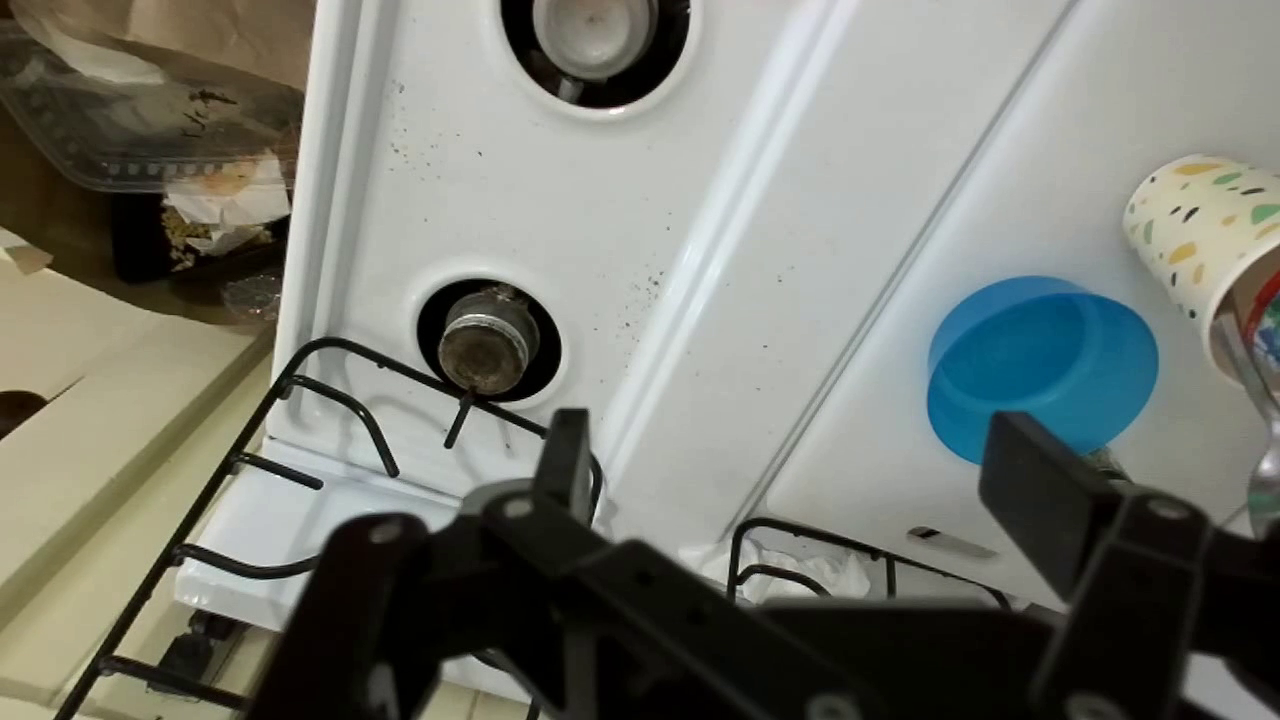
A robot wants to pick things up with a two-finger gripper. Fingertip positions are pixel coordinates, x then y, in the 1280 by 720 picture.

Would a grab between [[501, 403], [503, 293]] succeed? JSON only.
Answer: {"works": true}

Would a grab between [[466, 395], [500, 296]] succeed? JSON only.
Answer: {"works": false, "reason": "finger_hits_object"}

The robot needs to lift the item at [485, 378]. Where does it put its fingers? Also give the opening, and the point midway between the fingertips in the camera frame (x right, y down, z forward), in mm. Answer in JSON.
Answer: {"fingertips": [[429, 354], [539, 384]], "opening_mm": 79, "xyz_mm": [-111, 4, 510]}

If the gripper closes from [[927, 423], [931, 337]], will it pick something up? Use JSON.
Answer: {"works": false, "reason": "finger_hits_object"}

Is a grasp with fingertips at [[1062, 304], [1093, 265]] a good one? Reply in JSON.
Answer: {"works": false, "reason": "blocked"}

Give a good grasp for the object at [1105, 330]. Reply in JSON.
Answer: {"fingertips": [[1078, 358], [1166, 346]]}

